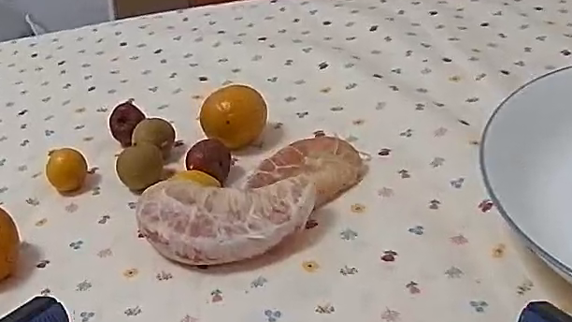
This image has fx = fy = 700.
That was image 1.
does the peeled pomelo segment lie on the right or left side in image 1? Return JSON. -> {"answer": "left"}
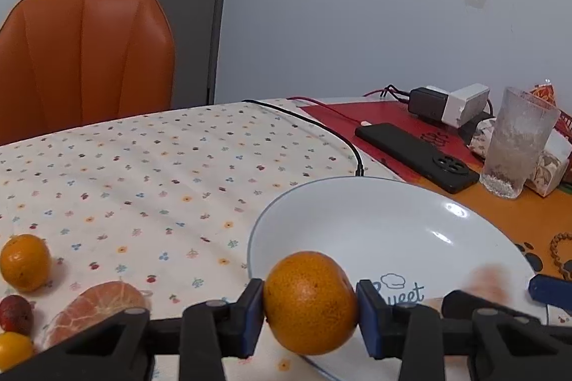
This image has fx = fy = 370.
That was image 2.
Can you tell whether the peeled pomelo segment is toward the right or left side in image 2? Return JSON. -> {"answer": "left"}
